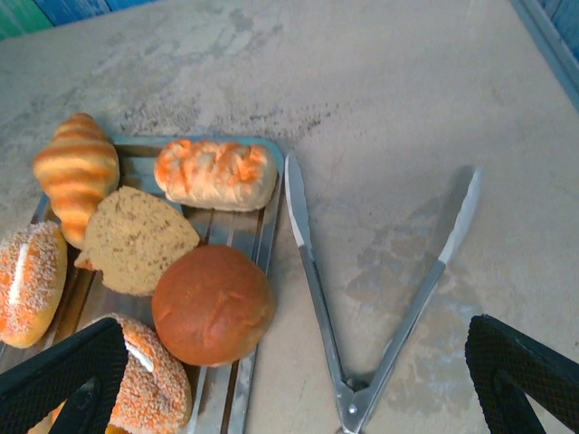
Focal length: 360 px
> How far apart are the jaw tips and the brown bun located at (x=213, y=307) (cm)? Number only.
17
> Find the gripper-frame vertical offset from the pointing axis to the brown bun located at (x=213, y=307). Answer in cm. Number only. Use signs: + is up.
-10
